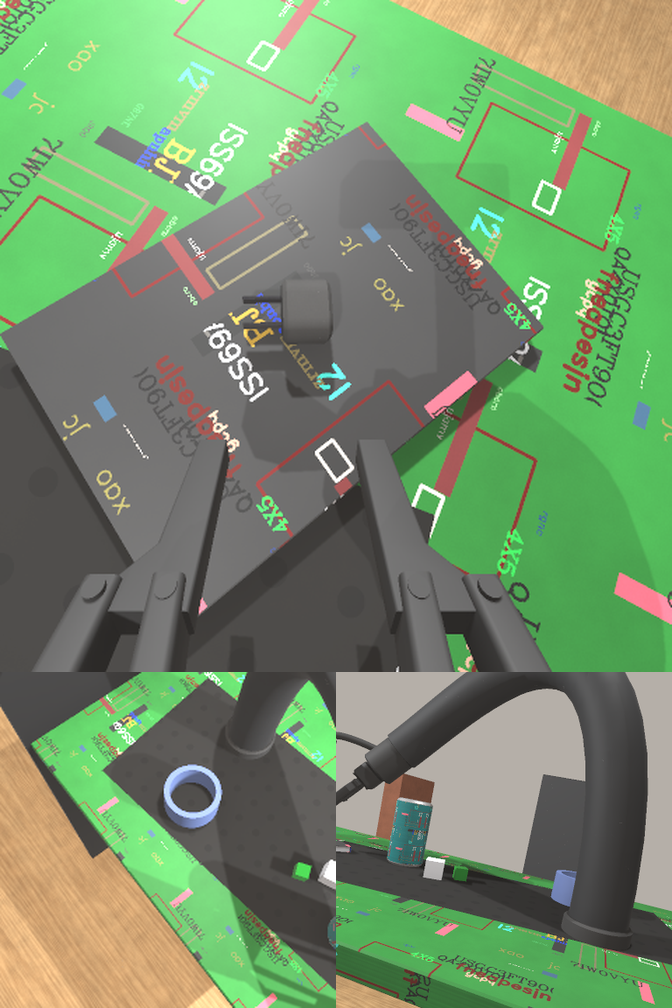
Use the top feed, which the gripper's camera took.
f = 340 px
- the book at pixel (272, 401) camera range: 16.3 centimeters
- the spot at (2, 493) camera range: 14.0 centimeters
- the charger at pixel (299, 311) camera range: 15.1 centimeters
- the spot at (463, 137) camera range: 23.6 centimeters
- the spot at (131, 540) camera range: 13.8 centimeters
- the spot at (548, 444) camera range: 19.9 centimeters
